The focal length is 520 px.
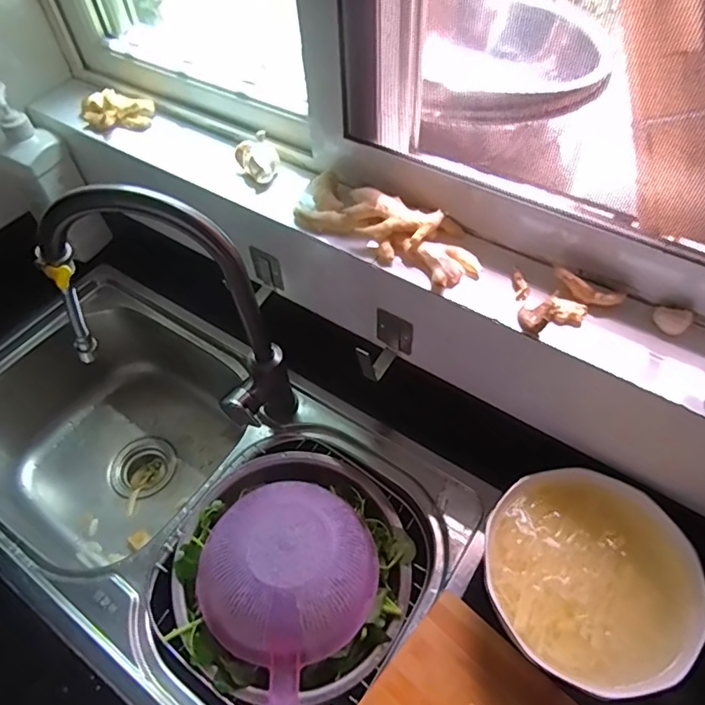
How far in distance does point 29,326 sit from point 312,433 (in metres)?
0.494

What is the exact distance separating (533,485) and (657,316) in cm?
21.2

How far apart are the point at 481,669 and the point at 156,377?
717mm

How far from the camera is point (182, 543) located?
2.109 ft

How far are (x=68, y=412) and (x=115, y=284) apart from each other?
247 mm

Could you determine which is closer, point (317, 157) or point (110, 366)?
point (317, 157)

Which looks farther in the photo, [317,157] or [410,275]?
[317,157]

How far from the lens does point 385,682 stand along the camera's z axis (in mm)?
520

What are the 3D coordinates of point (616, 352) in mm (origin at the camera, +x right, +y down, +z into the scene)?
(251, 0, 499)

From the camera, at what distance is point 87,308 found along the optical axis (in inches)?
35.80

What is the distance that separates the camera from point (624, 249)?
1.890 ft

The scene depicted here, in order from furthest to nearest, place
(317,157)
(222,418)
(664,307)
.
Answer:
(222,418) > (317,157) > (664,307)

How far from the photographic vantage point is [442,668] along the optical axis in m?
0.531

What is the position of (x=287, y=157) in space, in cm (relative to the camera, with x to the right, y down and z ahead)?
(-8.5, -25.3, 67.9)

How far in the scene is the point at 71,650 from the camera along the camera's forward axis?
56.2 cm

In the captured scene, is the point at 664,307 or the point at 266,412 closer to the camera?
the point at 664,307

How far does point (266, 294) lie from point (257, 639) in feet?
1.410

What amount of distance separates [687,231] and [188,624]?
675mm

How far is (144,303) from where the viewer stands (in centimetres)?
91.7

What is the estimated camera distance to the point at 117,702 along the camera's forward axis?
541 millimetres

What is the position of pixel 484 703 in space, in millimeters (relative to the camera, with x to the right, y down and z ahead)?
(129, 345, 515)

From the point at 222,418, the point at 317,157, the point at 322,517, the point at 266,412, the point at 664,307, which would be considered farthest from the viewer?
the point at 222,418

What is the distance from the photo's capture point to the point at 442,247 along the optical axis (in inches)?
22.25
